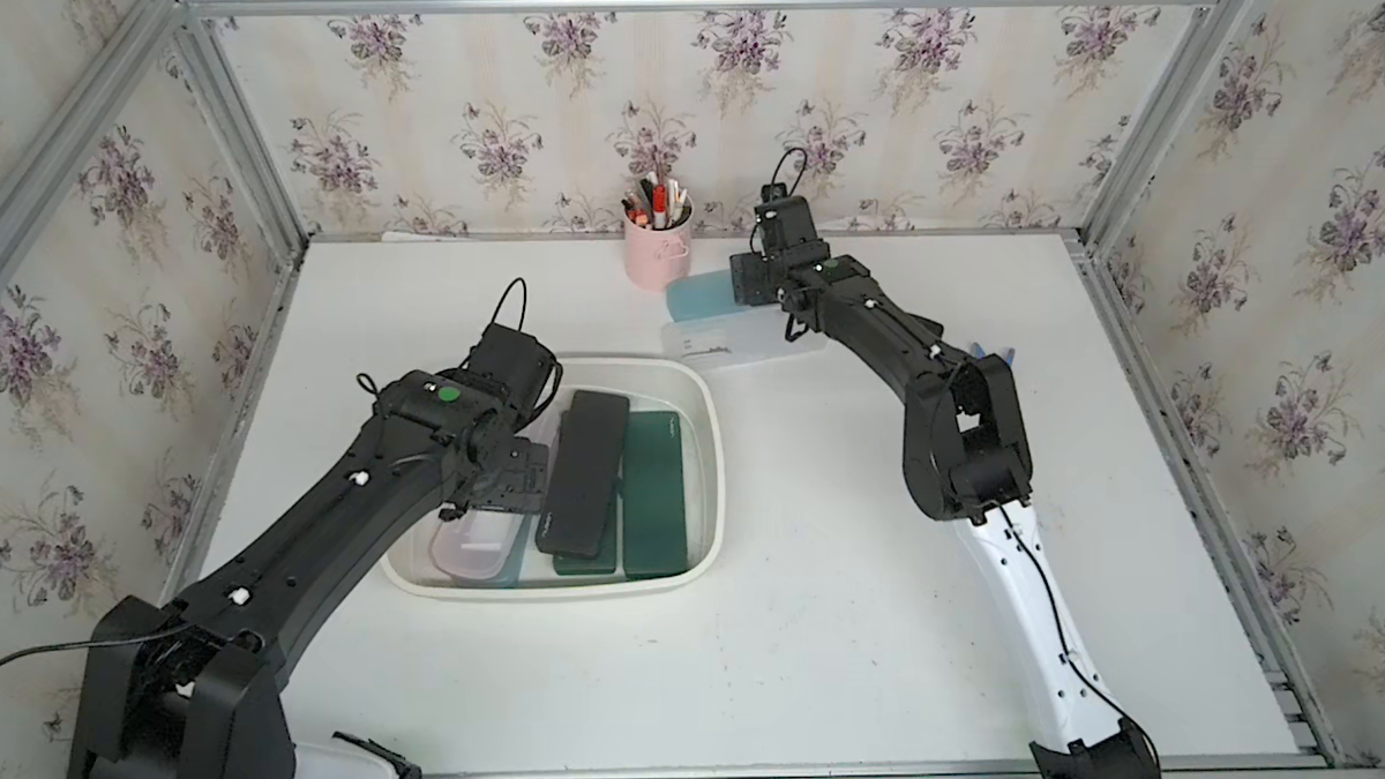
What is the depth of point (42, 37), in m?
0.78
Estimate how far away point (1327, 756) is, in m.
0.83
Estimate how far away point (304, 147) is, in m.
1.15
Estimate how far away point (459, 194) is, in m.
1.21
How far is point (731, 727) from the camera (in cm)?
82.1
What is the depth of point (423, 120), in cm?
111.5
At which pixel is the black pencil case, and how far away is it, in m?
(584, 462), 0.961 m
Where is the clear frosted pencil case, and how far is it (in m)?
(470, 547), 0.870 m
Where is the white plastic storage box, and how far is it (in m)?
(633, 447), 0.993 m
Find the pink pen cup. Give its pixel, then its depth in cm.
(654, 257), 111.6 cm
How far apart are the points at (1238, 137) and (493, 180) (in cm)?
94.2
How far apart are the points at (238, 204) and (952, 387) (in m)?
0.94
